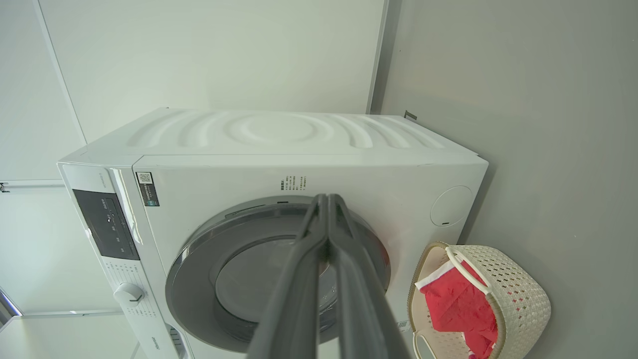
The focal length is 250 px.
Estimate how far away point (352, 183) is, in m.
0.46
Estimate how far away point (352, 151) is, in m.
0.50
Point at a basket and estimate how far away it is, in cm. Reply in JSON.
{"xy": [517, 298], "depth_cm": 39.3}
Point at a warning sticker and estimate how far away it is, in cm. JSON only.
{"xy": [145, 177], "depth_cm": 39.2}
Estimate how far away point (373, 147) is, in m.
0.53
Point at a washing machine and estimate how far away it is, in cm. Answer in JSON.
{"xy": [193, 186], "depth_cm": 41.0}
